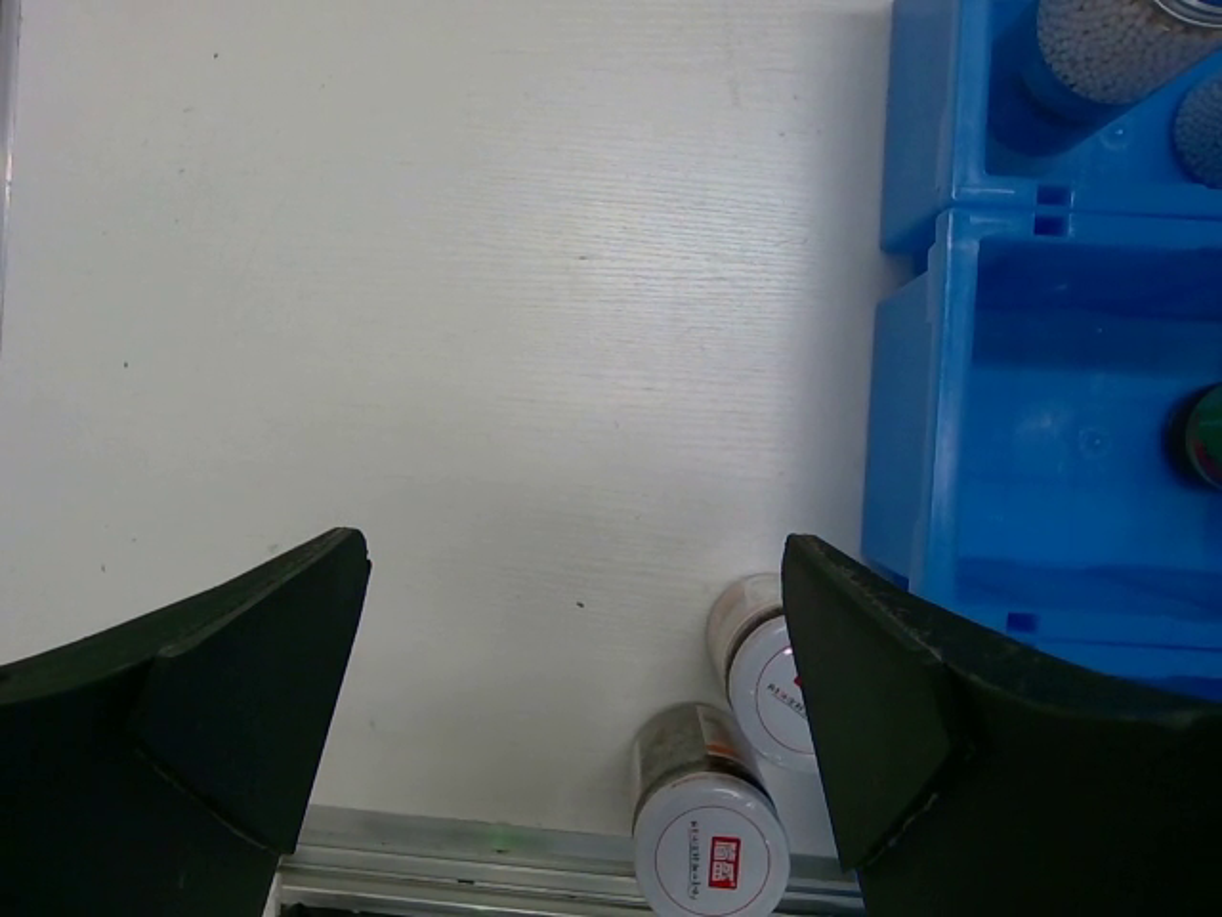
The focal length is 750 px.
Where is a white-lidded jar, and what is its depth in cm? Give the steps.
Location: (711, 845)
Edge pixels: (636, 810), (774, 810)
Size in the image = 774 - 636 = 138 px
True size ~ 5.3 cm
Depth = focal length * true size / size in the image = 750 * 5.3 / 138 = 28.8 cm
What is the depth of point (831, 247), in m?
0.373
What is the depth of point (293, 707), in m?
0.117
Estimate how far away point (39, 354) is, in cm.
39.0
